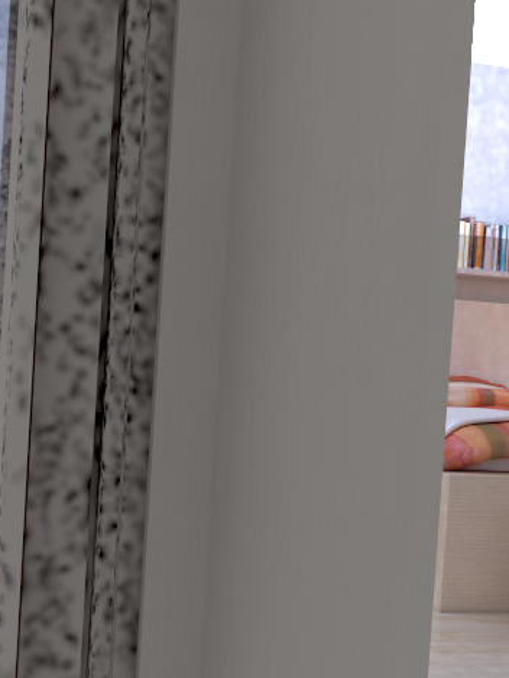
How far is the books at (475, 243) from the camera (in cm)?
646.9
